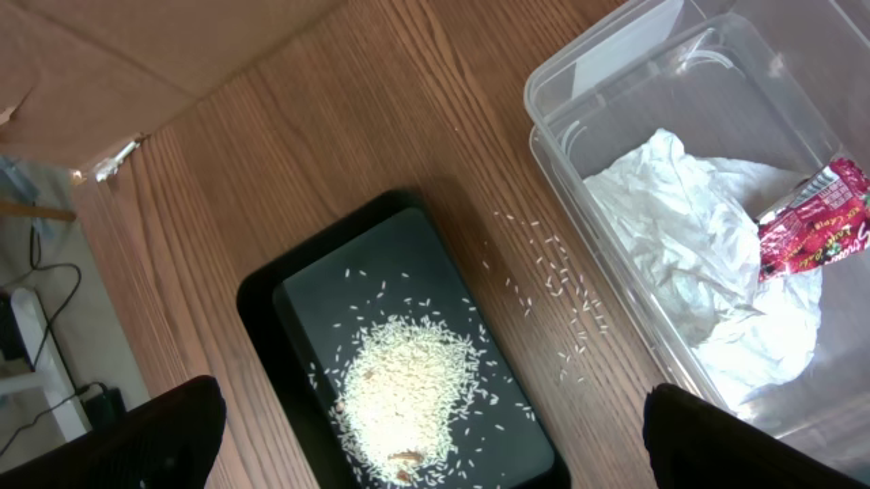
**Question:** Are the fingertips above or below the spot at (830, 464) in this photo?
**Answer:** In the photo, the fingertips are above the spot at (830, 464).

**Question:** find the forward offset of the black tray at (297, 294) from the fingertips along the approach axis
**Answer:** Looks like 27.7 cm.

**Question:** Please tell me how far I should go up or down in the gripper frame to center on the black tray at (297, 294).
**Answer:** It's 14.8 cm down.

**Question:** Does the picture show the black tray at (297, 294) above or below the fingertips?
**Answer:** In the picture, the black tray at (297, 294) is above the fingertips.

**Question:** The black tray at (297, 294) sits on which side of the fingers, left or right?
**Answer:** Left, no doubt.

